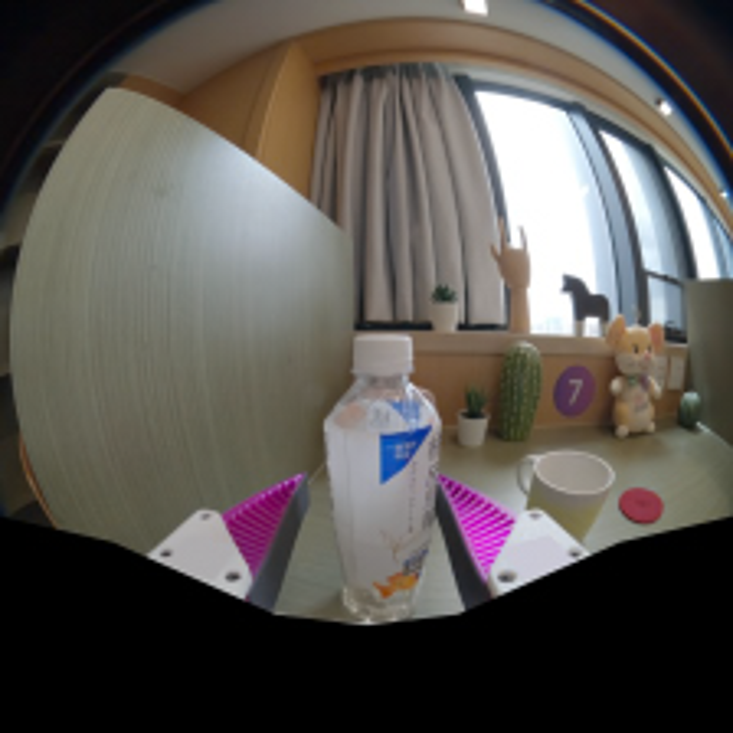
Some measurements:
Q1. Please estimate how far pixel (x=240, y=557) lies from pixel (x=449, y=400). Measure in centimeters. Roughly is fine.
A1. roughly 55 cm

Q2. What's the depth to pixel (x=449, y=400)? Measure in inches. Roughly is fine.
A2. roughly 23 in

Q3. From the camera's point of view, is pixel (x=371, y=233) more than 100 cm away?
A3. no

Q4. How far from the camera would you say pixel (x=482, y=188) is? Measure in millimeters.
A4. roughly 794 mm

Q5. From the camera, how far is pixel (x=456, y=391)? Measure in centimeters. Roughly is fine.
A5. roughly 57 cm

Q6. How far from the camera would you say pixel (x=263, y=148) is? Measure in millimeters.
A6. roughly 618 mm

